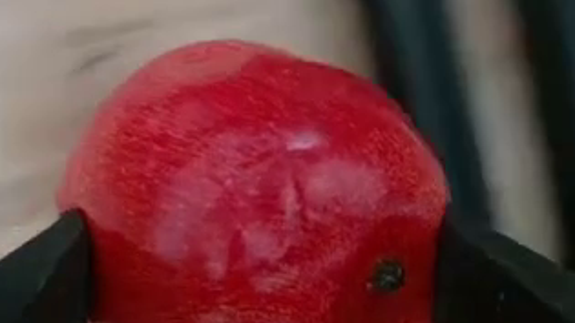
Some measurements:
<question>How distant is the red apple at x=258, y=236 from pixel x=263, y=249 in cm? Digits only.</question>
<answer>0.2</answer>
<question>I'm trying to figure out if pixel x=30, y=42 or the red apple at x=258, y=236 is closer to the camera. Which?</question>
<answer>red apple at x=258, y=236</answer>
<question>Compute the depth of pixel x=263, y=249 in camera coordinates. Answer in cm. Digits only.</question>
<answer>9.0</answer>
<question>Quick sanity check: pixel x=146, y=227 more than 20 cm out from the camera? Write 1 for yes and 0 for no.</question>
<answer>0</answer>
<question>depth from camera for pixel x=499, y=218
Answer in cm. Digits only.</question>
<answer>19.0</answer>
<question>Find out if pixel x=179, y=196 is farther than 6.4 cm from the camera
Write 1 for yes and 0 for no.</question>
<answer>1</answer>
